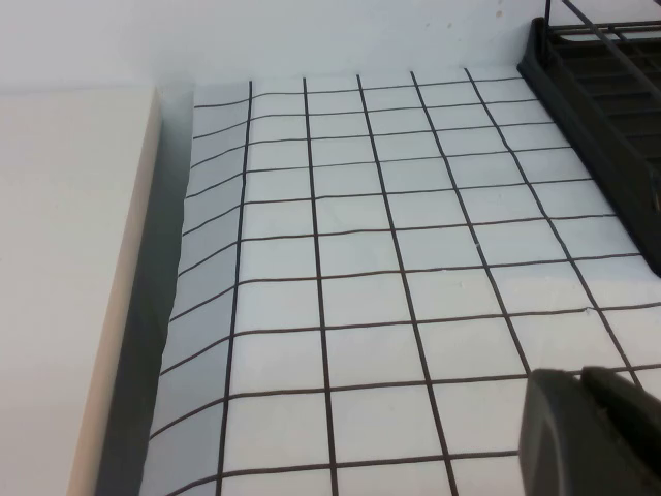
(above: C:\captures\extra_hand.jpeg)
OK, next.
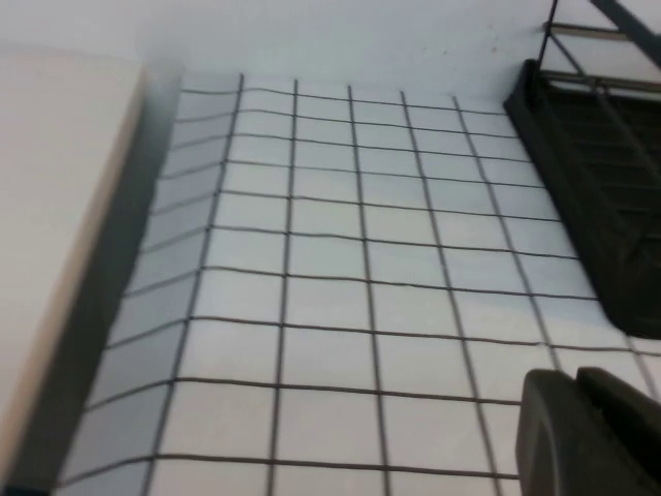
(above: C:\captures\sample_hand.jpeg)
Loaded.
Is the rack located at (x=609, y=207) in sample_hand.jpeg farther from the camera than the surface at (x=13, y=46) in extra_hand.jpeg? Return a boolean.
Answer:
False
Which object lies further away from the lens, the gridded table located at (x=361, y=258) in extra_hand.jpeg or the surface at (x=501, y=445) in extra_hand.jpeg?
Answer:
The gridded table located at (x=361, y=258) in extra_hand.jpeg
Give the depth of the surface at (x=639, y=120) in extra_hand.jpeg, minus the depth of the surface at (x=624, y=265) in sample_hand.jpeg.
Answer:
90 mm
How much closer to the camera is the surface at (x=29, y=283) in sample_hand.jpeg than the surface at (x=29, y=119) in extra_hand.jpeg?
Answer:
199 mm
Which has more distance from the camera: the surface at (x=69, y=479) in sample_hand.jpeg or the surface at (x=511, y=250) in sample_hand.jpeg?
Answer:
The surface at (x=511, y=250) in sample_hand.jpeg
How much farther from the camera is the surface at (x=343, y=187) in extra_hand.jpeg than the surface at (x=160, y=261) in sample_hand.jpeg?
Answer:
73 mm
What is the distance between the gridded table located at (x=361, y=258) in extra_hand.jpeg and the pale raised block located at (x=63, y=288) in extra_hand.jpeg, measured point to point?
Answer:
190 mm
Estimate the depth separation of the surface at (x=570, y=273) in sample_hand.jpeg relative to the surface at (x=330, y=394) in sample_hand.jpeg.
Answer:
110 mm
